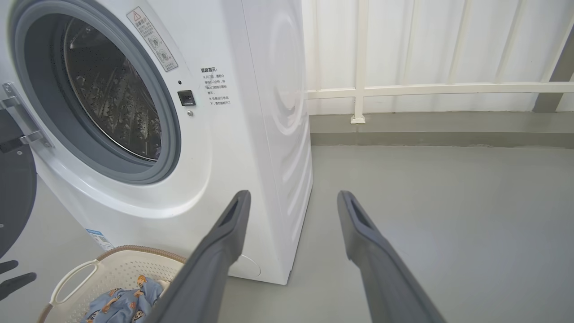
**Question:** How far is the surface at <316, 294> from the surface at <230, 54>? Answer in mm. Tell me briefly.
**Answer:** 501 mm or so.

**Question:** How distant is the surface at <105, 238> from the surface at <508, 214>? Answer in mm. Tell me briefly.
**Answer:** Approximately 1124 mm.

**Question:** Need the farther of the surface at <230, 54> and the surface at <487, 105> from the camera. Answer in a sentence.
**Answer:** The surface at <487, 105> is more distant.

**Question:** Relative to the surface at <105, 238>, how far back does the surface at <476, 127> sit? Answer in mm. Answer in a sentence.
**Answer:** The surface at <476, 127> sits 322 mm further back.

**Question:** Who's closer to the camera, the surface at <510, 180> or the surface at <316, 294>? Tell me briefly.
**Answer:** The surface at <316, 294>, it seems.

